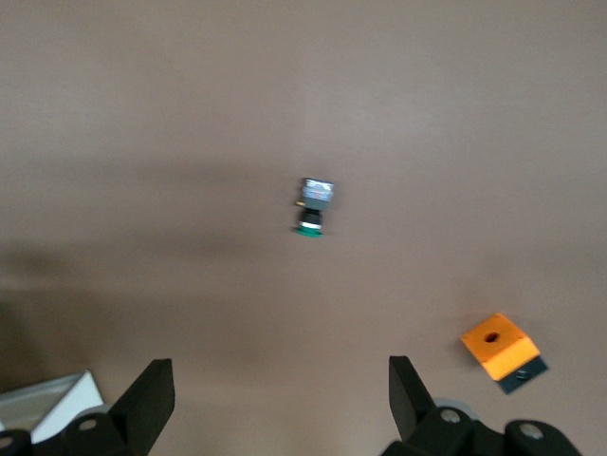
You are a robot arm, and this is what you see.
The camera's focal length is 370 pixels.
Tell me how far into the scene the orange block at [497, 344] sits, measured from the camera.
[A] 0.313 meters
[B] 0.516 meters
[B]
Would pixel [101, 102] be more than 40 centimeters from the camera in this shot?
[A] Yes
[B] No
[A]
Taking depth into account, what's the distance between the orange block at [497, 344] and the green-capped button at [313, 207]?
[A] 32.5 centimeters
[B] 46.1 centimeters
[A]
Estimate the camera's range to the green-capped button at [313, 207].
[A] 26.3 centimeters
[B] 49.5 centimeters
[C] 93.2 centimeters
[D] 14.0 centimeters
[B]
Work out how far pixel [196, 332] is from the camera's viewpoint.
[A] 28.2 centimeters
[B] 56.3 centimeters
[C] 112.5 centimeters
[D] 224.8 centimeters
[B]
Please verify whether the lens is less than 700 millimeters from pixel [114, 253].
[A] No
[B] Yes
[B]
